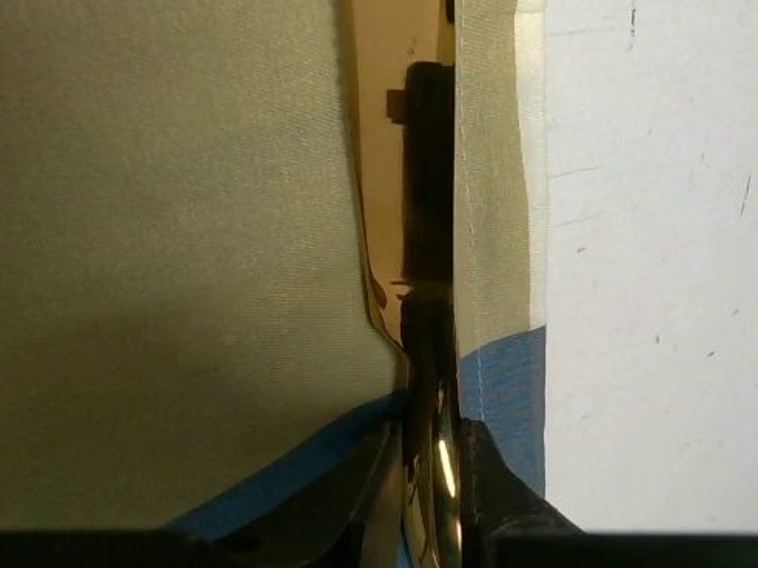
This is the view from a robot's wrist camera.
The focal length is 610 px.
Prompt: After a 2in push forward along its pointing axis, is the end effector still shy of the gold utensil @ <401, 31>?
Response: No

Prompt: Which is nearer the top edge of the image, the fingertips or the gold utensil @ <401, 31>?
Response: The gold utensil @ <401, 31>

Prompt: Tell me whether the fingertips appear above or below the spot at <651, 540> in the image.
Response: Above

